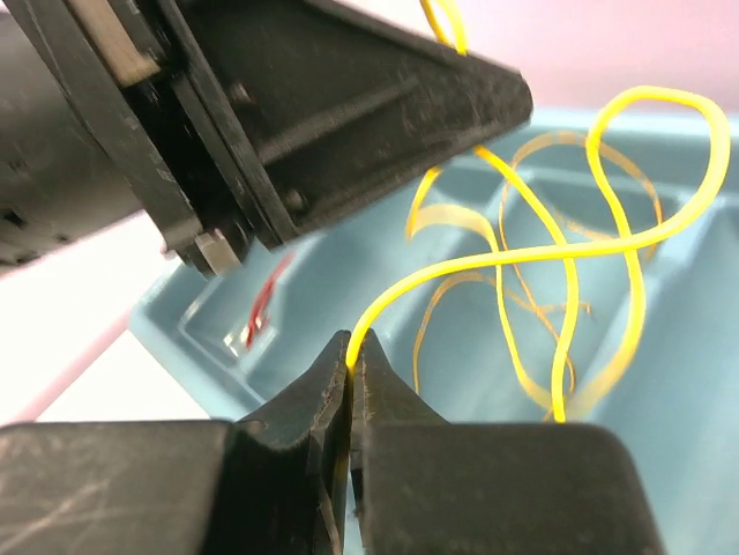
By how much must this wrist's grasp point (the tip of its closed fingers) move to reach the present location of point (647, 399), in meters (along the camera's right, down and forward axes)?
(0.148, 0.042, 0.084)

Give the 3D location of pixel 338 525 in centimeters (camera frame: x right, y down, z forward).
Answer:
(-0.5, 4.0, 7.4)

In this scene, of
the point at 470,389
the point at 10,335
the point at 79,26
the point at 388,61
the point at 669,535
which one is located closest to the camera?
the point at 79,26

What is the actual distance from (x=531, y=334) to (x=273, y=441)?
0.907ft

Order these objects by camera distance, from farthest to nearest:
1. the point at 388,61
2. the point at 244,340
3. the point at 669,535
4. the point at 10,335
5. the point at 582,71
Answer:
the point at 10,335 > the point at 244,340 > the point at 582,71 > the point at 669,535 > the point at 388,61

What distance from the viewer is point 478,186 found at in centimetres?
39.1

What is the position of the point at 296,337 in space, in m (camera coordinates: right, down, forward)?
(-0.063, 0.047, 0.380)

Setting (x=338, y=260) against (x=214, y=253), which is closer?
(x=214, y=253)

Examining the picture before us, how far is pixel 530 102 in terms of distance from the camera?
13.2 centimetres

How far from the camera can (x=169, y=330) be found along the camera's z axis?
1.323 feet

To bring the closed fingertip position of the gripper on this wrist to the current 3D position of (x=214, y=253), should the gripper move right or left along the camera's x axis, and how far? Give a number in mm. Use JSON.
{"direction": "left", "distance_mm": 33}

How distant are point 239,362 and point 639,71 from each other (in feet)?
1.247

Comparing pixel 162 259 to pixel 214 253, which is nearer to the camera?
pixel 214 253

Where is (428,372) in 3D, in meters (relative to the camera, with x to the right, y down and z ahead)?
(0.039, 0.062, 0.309)

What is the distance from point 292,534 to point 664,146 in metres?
0.295

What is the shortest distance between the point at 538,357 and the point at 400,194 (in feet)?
0.627

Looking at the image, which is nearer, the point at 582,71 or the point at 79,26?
the point at 79,26

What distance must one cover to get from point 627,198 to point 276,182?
0.268 meters

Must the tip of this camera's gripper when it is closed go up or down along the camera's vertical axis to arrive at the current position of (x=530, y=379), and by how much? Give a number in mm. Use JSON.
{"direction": "down", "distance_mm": 45}

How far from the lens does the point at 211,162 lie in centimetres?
11.4

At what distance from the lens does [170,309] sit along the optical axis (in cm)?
42.3

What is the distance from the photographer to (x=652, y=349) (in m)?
0.227

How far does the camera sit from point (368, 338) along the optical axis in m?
0.131

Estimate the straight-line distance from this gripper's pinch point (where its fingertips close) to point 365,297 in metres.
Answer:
0.244

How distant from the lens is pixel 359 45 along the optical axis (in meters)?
0.116

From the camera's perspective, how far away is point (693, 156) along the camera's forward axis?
25.5cm
